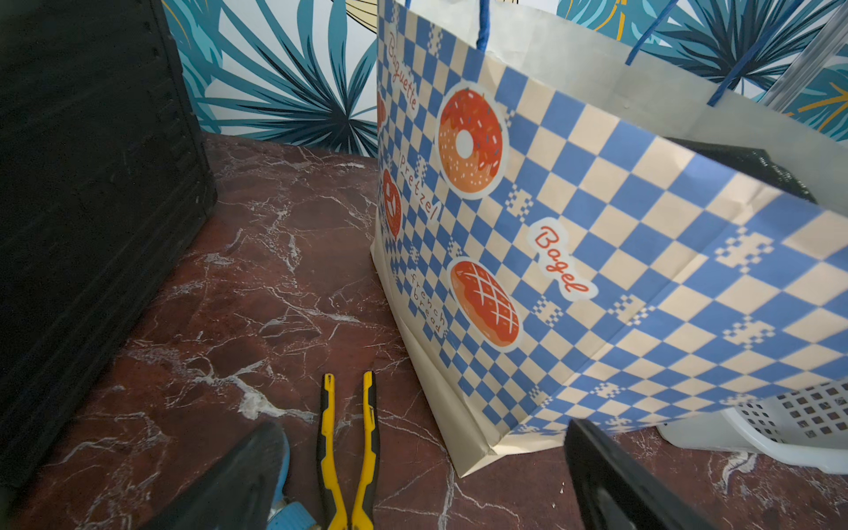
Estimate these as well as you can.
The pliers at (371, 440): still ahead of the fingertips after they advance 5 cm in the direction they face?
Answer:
Yes.
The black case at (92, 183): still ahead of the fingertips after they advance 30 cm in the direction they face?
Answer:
No.
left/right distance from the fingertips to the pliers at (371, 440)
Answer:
Left 4.5 cm.
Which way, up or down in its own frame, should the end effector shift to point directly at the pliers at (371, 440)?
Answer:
Down.
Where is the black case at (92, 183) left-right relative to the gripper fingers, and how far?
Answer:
Left 24.3 cm.
